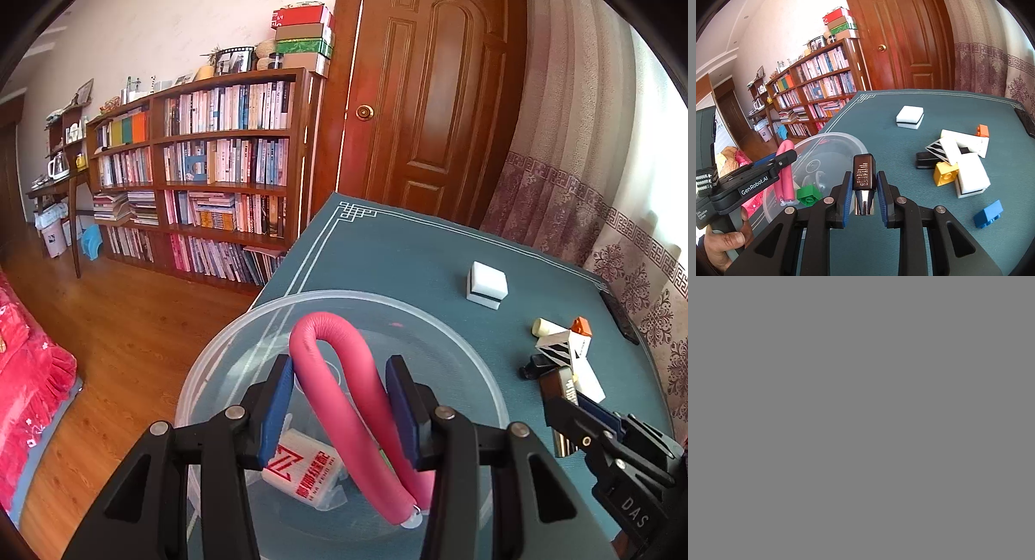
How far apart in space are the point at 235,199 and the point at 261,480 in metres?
1.22

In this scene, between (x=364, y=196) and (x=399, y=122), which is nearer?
(x=399, y=122)

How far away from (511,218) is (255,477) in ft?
2.87

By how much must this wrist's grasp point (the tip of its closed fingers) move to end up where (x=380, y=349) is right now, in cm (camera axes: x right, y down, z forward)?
(3.6, 1.3, 9.6)

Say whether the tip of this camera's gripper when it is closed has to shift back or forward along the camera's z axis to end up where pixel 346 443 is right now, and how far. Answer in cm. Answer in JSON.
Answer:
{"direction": "back", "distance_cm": 3.3}

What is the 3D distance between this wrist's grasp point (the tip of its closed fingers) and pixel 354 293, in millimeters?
109

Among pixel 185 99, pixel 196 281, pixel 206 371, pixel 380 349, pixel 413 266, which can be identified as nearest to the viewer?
pixel 206 371

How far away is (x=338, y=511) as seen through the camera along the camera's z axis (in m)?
0.12

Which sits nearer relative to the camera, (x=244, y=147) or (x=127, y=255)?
(x=244, y=147)

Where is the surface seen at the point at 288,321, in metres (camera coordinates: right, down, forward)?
(-0.043, 0.023, 0.217)

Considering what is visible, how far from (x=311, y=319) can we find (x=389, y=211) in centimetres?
42.1

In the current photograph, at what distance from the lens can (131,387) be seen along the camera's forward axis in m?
0.80

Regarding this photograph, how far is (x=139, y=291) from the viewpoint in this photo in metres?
1.25

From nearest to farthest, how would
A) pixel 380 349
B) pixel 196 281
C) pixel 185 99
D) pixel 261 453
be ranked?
pixel 261 453 → pixel 380 349 → pixel 185 99 → pixel 196 281

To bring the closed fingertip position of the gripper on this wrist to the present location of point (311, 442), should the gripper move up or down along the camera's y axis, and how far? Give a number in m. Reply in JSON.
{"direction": "down", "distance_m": 0.048}

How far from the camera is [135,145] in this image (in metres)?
0.96

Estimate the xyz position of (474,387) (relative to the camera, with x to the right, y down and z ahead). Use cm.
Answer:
(10.6, 7.3, 17.8)

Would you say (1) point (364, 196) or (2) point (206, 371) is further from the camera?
(1) point (364, 196)

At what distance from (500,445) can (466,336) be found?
20.9cm

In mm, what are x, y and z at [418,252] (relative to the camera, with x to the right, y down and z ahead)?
(119, -64, 381)

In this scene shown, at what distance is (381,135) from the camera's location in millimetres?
950

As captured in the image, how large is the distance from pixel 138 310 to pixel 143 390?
1.725ft

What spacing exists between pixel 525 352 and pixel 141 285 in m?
1.77

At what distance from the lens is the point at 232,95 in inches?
32.32

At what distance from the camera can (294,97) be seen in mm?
751

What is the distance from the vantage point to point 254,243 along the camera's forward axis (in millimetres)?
1176

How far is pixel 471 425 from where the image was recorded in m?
0.07
